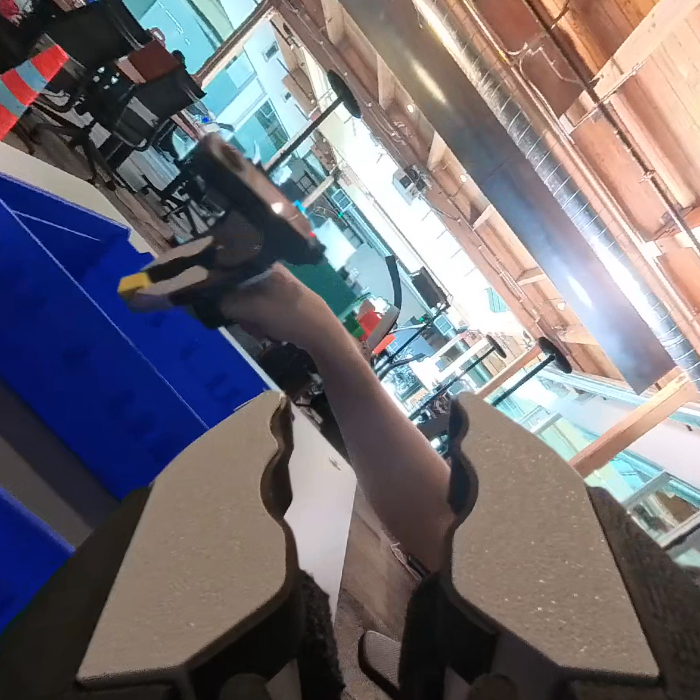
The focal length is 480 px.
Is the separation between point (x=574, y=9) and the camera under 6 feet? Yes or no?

No

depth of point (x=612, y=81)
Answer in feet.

11 feet

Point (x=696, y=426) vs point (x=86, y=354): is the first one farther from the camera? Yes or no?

Yes

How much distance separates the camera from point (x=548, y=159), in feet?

13 feet

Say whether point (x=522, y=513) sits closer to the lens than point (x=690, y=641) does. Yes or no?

No

